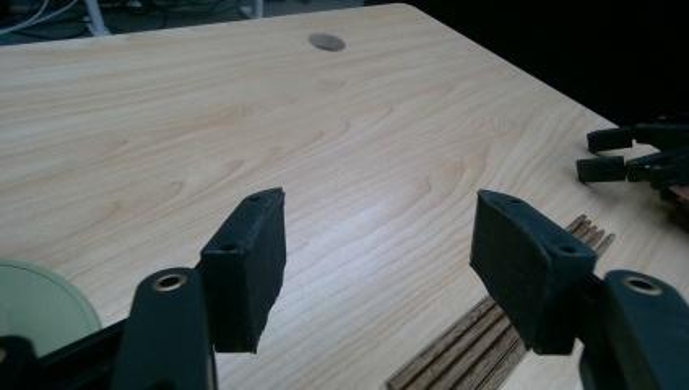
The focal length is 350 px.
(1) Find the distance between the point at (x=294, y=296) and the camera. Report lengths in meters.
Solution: Its depth is about 0.276 m.
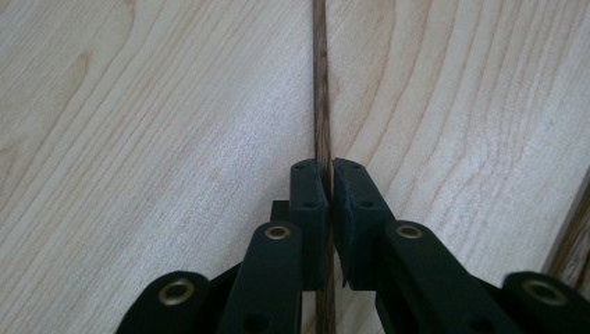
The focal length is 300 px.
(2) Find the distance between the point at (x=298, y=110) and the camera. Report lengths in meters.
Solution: Its depth is about 0.126 m.
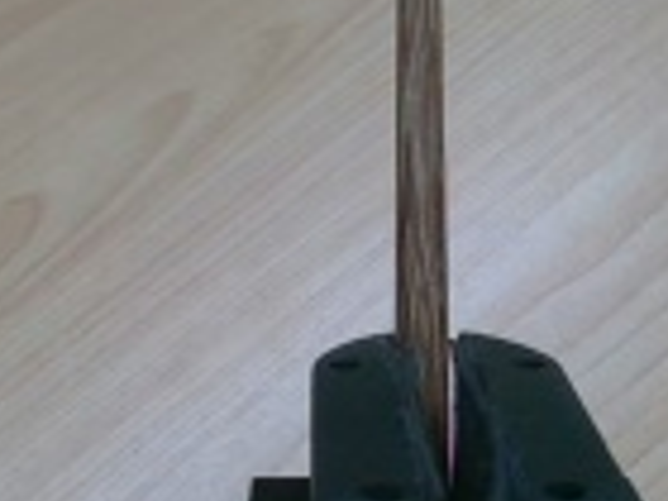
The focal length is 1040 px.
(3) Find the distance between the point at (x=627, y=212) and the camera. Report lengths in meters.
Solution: Its depth is about 0.331 m.
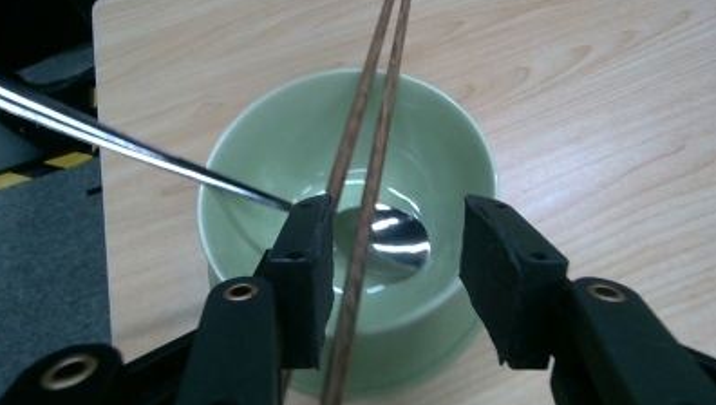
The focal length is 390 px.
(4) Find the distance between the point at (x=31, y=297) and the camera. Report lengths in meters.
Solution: Its depth is about 0.956 m.
